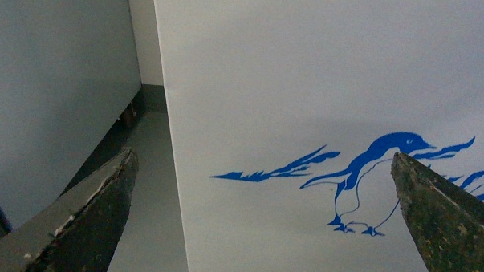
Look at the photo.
1. distance left right from fingers to the blue penguin graphic at pixel (372, 161)? I need it in centimetres.
right by 10.7 centimetres
2. how much further does the gripper need to advance to be level with the blue penguin graphic at pixel (372, 161)
I need it in centimetres.
12.8 centimetres
